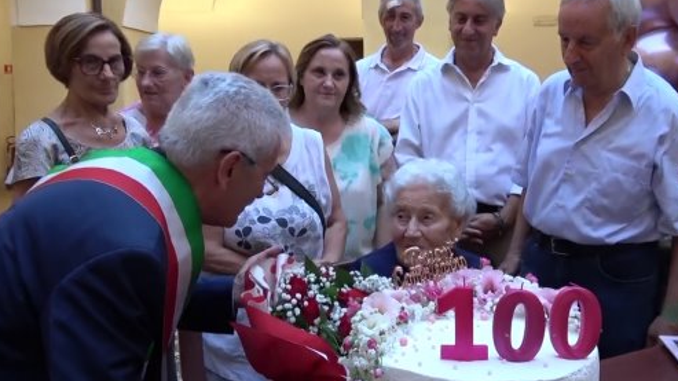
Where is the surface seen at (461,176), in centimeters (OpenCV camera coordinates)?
(36, -4, 206)

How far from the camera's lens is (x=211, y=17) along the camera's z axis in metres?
11.9

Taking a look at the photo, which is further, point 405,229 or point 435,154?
point 435,154

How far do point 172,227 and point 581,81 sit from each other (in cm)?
129

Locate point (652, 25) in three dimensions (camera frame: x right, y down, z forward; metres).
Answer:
(1.30, -0.68, 2.84)

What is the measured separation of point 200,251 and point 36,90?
6334mm

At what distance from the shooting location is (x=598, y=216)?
204 centimetres

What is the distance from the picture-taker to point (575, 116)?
2.09 m

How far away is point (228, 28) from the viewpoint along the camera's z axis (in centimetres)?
1198

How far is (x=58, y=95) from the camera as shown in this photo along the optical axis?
22.9 feet

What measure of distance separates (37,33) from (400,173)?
5975mm

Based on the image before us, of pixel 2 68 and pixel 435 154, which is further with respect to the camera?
pixel 2 68

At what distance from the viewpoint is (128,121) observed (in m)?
2.74

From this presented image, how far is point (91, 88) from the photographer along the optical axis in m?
2.51

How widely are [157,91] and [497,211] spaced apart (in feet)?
4.85

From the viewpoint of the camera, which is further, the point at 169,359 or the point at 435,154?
the point at 435,154

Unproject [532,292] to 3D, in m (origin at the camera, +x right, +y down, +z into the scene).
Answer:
(0.31, 0.16, 1.12)

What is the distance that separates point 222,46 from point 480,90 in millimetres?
9912

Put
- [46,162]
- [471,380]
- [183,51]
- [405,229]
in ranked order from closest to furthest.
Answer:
[471,380] → [405,229] → [46,162] → [183,51]

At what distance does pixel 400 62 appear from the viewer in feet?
11.7

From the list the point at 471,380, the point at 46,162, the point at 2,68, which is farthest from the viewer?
the point at 2,68

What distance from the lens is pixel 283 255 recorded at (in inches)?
60.9

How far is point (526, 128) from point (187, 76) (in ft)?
4.70
